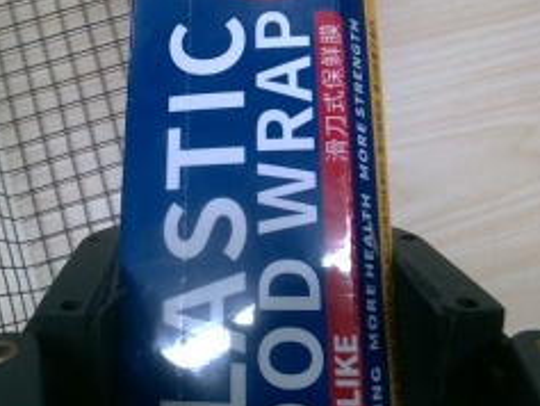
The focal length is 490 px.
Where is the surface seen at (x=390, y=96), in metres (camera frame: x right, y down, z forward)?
(0.061, -0.055, 0.271)

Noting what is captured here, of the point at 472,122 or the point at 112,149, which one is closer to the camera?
the point at 112,149

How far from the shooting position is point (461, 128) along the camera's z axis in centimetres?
27.2

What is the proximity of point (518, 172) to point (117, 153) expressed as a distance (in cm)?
20.6

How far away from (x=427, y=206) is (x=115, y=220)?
0.160 metres

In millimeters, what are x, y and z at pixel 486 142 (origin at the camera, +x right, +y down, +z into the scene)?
(109, -30, 273)

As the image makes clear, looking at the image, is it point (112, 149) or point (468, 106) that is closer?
point (112, 149)

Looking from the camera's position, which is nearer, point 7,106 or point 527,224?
point 7,106

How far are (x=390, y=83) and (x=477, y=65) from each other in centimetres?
4.6

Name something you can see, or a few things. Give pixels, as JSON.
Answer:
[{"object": "box", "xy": [254, 240]}]

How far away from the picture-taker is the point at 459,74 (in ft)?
0.906

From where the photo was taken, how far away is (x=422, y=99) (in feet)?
0.893

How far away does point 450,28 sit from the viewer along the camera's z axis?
0.279m

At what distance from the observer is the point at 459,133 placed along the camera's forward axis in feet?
0.892

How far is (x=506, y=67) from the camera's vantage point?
27.9 centimetres

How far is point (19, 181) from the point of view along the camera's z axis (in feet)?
0.799

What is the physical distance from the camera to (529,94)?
0.279 meters
